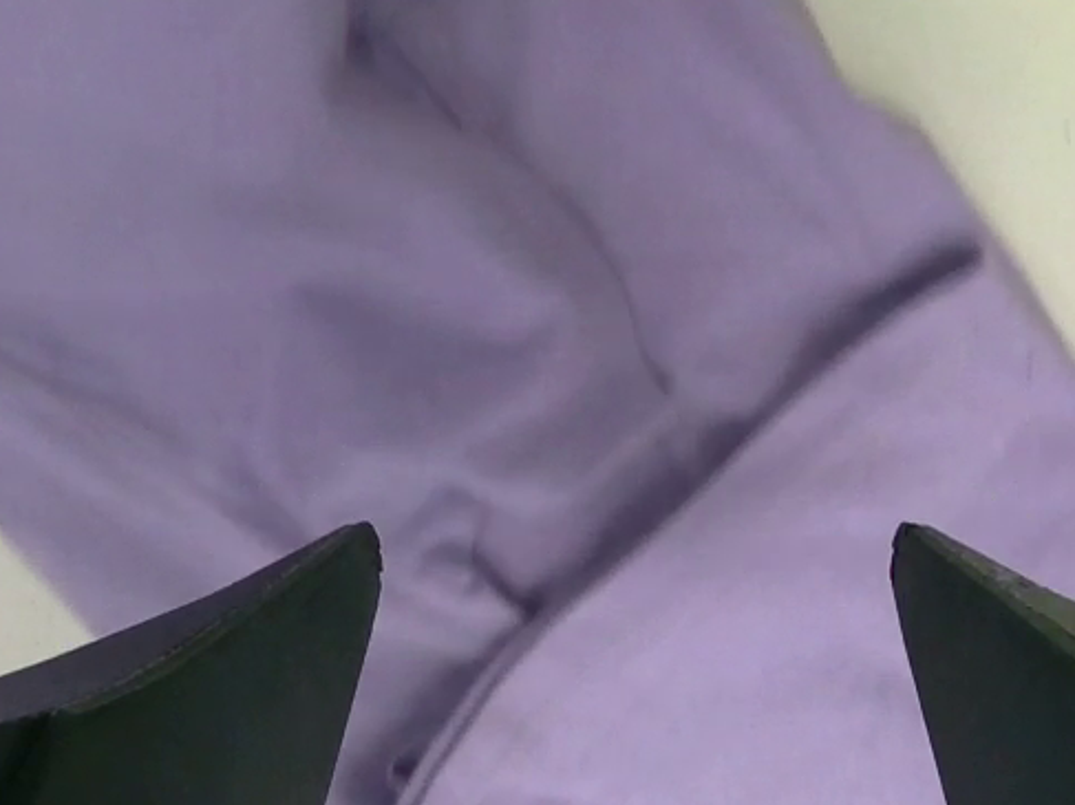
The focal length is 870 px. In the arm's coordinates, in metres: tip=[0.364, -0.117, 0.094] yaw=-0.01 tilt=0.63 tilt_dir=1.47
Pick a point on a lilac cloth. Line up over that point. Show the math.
Lilac cloth: at (440, 221)
Where the gripper would land: (604, 440)
Error right in the image: about -0.039 m
Error up in the image: about 0.057 m
Image right, in the arm's axes = (cos(yaw), sin(yaw)) = (cos(-0.01), sin(-0.01)) = (1.000, -0.010)
Image up, in the arm's axes = (-sin(yaw), cos(yaw)) = (0.010, 1.000)
Move = error right * image right + error up * image up = -0.039 * (1.000, -0.010) + 0.057 * (0.010, 1.000) = (-0.038, 0.057) m
Goal = tip + move = (0.364, -0.117) + (-0.038, 0.057) = (0.326, -0.060) m
Distance to move = sqrt((-0.038)^2 + 0.057^2) = 0.069 m
Lined up to begin with (within 0.02 m)? 0.069 >= 0.02, so no
